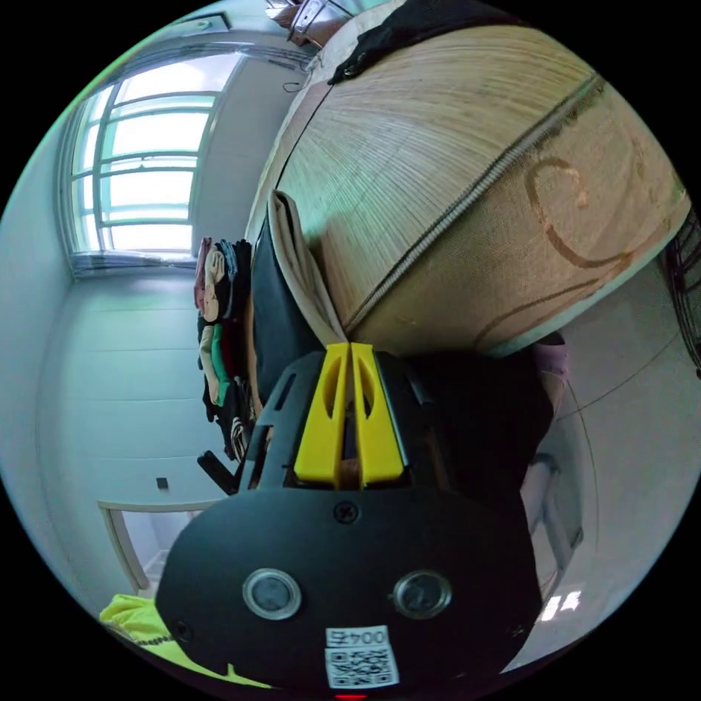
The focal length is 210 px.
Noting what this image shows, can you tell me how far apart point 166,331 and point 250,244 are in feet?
5.731

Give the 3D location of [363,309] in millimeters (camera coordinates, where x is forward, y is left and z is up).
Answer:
(181, -11, 36)

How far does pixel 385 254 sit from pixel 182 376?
2413mm

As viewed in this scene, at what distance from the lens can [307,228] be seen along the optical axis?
1.008 feet

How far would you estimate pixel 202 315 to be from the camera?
0.936m

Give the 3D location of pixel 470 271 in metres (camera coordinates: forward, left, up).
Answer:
(0.118, -0.079, 0.052)

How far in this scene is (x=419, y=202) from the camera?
0.419ft

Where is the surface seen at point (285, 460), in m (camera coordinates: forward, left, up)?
(0.061, 0.022, -0.036)

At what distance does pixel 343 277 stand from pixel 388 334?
81 mm

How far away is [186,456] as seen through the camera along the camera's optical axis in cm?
144.7

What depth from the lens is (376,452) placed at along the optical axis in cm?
6.5

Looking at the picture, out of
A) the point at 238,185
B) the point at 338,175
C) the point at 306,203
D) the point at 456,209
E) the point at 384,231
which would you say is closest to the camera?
the point at 456,209

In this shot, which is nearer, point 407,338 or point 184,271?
point 407,338

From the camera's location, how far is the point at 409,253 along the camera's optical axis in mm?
139

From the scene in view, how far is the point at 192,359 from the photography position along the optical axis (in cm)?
188.2

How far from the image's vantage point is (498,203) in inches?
3.52

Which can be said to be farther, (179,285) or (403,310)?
(179,285)

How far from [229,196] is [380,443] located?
2.648 m

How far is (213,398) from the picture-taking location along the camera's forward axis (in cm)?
101.1

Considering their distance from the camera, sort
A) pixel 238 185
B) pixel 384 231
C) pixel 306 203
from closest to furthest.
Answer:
pixel 384 231 → pixel 306 203 → pixel 238 185

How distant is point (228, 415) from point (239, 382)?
0.180m

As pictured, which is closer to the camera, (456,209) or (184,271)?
(456,209)

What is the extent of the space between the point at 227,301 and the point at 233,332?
0.190 metres
